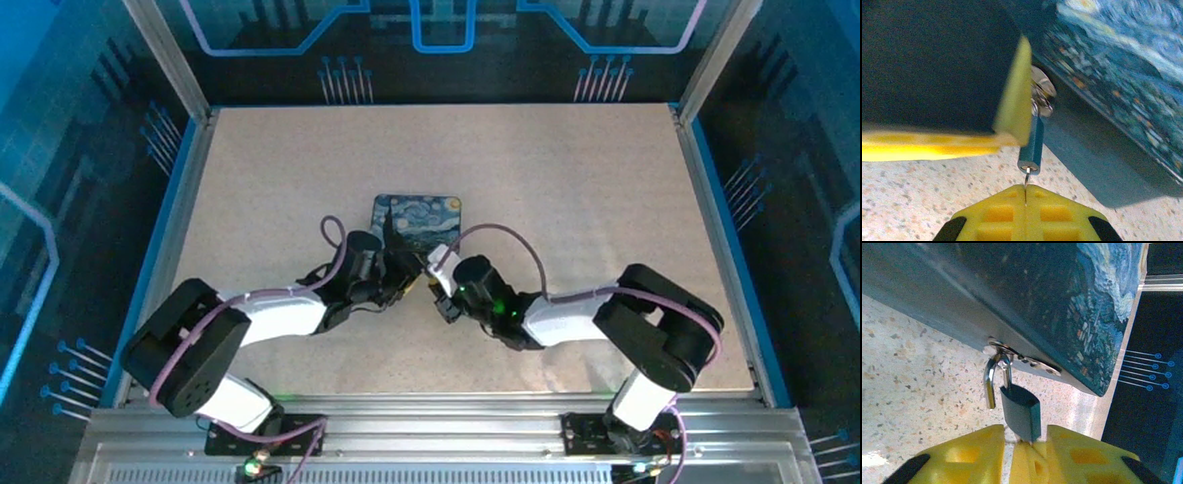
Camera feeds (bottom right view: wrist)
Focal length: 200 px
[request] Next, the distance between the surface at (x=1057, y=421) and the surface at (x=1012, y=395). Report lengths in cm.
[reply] 20.6 cm.
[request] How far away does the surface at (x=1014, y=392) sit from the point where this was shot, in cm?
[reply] 9.8 cm.
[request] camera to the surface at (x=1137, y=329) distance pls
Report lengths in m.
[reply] 0.691 m.
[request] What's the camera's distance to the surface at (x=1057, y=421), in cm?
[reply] 28.3 cm.
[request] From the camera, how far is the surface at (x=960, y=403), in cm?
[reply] 13.2 cm.
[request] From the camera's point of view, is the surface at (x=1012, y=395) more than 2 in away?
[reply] Yes.
